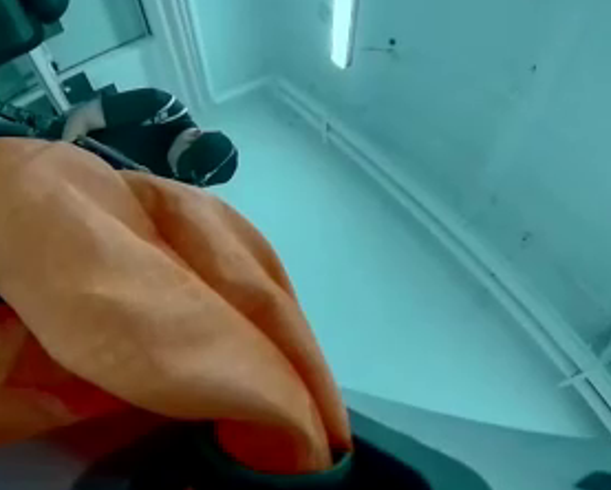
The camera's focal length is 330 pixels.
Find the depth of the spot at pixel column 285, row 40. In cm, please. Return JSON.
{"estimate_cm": 321}
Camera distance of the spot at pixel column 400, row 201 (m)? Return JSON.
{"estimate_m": 2.56}
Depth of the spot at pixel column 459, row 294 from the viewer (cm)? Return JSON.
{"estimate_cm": 237}
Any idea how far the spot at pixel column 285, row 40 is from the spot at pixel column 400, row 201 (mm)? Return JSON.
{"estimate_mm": 2168}
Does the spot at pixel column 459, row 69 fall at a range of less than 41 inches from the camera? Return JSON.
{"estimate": false}
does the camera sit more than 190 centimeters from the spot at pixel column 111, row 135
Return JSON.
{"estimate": false}
